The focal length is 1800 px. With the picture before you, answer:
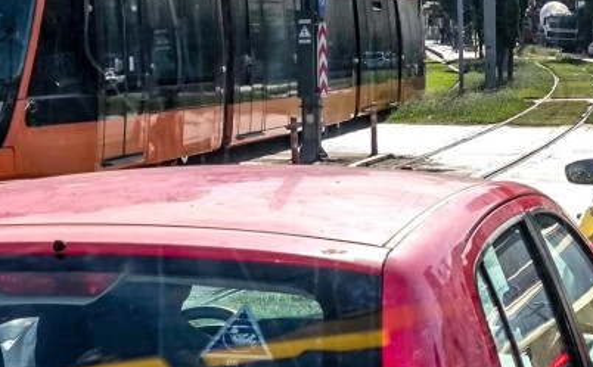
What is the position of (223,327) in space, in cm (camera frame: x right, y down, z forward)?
(-13, 25, 315)

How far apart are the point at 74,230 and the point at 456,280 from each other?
26.1 inches

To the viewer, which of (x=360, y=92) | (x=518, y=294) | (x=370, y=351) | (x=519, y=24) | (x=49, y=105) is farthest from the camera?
(x=519, y=24)

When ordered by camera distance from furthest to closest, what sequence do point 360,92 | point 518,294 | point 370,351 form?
point 360,92 → point 518,294 → point 370,351

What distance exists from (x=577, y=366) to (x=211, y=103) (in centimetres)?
2011

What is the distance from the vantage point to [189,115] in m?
22.7

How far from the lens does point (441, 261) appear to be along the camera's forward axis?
10.0ft

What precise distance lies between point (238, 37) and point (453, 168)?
348 cm

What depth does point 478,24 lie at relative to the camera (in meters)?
54.3

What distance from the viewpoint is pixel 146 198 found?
346 centimetres

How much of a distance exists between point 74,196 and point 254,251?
716 mm

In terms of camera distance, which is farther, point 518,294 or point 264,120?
point 264,120

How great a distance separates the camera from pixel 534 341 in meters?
3.47

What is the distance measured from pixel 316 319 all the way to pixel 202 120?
2041cm

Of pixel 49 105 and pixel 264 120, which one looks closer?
pixel 49 105

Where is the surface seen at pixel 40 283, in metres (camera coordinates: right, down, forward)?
(-0.43, 0.17, 3.07)

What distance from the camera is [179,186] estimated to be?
3667 millimetres

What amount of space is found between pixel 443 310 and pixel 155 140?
60.5ft

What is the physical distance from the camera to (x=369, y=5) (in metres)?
35.0

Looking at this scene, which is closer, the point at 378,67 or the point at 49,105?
the point at 49,105

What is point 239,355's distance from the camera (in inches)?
119

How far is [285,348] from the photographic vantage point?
2989 mm

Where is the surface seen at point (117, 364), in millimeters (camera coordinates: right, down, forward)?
(-302, 306, 3045)
